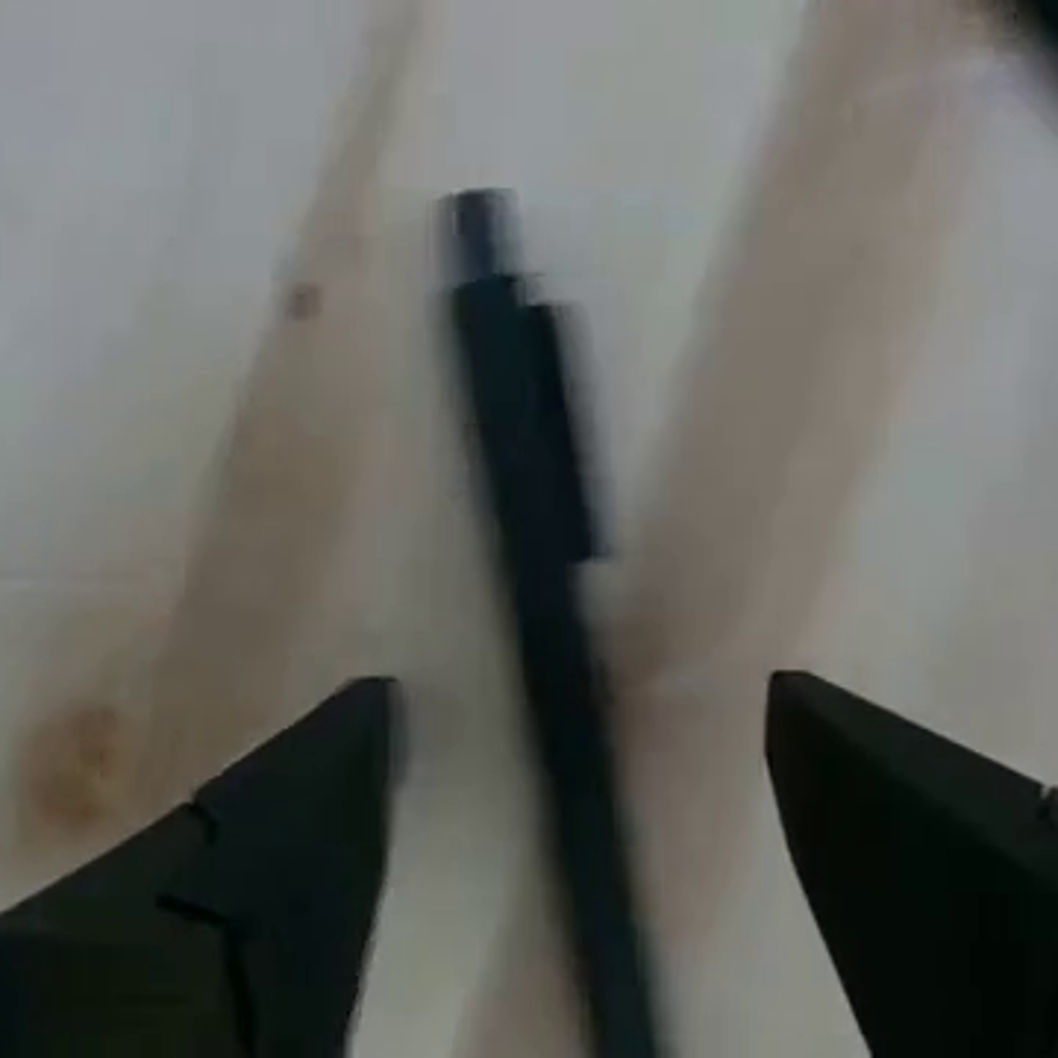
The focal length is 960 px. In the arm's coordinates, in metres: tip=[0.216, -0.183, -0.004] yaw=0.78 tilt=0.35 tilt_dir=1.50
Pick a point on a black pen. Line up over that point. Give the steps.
Black pen: at (536, 592)
Spot straight below the gripper: (567, 700)
Error right in the image ≈ -0.004 m
Error up in the image ≈ 0.012 m
Image right, in the arm's axes = (cos(yaw), sin(yaw)) = (cos(0.78), sin(0.78)) = (0.711, 0.703)
Image up, in the arm's axes = (-sin(yaw), cos(yaw)) = (-0.703, 0.711)
Move = error right · image right + error up · image up = -0.004 · (0.711, 0.703) + 0.012 · (-0.703, 0.711) = (-0.011, 0.006) m
Target = tip + move = (0.216, -0.183) + (-0.011, 0.006) = (0.205, -0.177) m
Length of the move = √((-0.011)² + 0.006²) = 0.013 m
Lined up already (within 0.02 m)? 0.013 < 0.02, so yes
